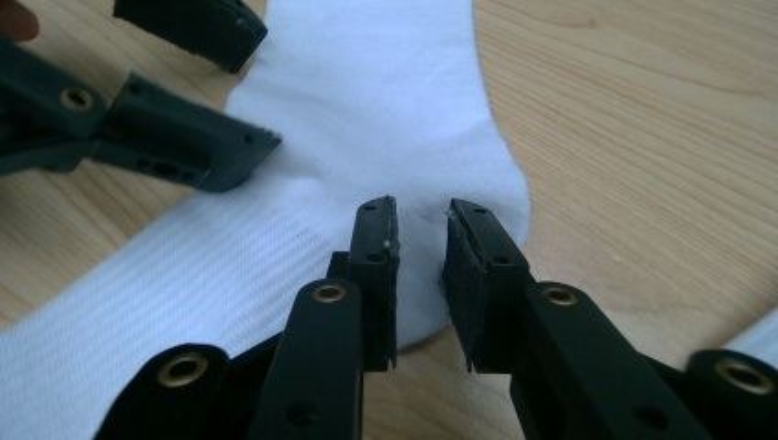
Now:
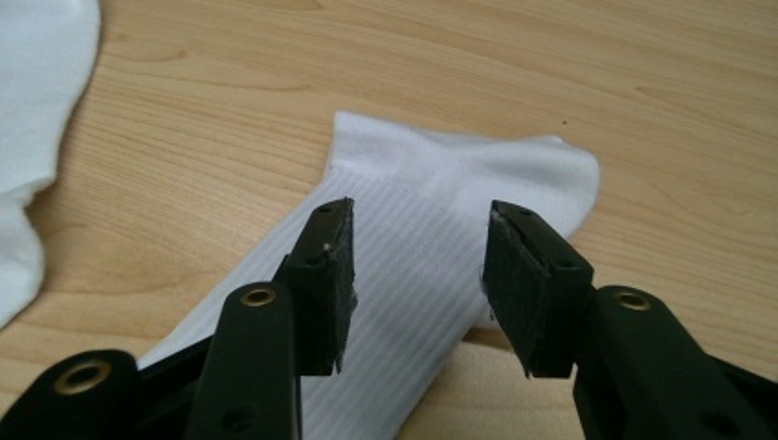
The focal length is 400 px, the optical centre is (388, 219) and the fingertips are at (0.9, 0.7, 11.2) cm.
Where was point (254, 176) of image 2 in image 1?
[720, 195]
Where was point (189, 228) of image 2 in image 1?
[655, 243]
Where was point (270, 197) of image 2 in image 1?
[747, 227]
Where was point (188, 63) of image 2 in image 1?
[602, 35]
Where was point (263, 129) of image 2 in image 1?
[715, 136]
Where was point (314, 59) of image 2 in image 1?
[757, 58]
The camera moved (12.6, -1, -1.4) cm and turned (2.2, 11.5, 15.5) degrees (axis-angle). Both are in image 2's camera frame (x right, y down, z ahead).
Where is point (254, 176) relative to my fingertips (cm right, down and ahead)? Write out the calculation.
Match in image 1: (720, 195)
Lens distortion: small
With the camera's turn undone = (720, 195) rotated by (-2.2, -11.5, -15.5) degrees = (589, 146)
Shift in x = 589 - 254 = 335 px
Pixels from centre = 589 - 388 = 201 px
Depth = (focal length * move right - pixels from centre * move ahead) / shift = (400 * 12.6 - 201 * (-1.4)) / 335 = (5040 - (-281.4)) / 335 = 5321.4 / 335 = 15.9 cm
Right of the camera = (x - centre x) * depth / focal length = (254 - 388) * 15.9 / 400 = -5.3 cm
Down from the camera = (y - centre y) * depth / focal length = (176 - 219) * 15.9 / 400 = -1.7 cm
Offset = (right, down, depth) - fingertips = (-5.3, -1.7, 15.9) - (0.9, 0.7, 11.2) = (-6.2, -2.4, 4.7) cm
Is that point where the fingertips would close? no
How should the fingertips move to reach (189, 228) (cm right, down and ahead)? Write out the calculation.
Match in image 1: (655, 243)
Lens distortion: small
With the camera's turn undone = (655, 243) rotated by (-2.2, -11.5, -15.5) degrees = (551, 200)
Shift in x = 551 - 189 = 362 px
Pixels from centre = 551 - 388 = 163 px
Depth = (focal length * move right - pixels from centre * move ahead) / shift = (400 * 12.6 - 163 * (-1.4)) / 362 = (5040 - (-228.2)) / 362 = 5268.2 / 362 = 14.6 cm
Right of the camera = (x - centre x) * depth / focal length = (189 - 388) * 14.6 / 400 = -7.3 cm
Down from the camera = (y - centre y) * depth / focal length = (228 - 219) * 14.6 / 400 = 0.3 cm
Offset = (right, down, depth) - fingertips = (-7.3, 0.3, 14.6) - (0.9, 0.7, 11.2) = (-8.2, -0.4, 3.4) cm
Is that point where the fingertips would close? no
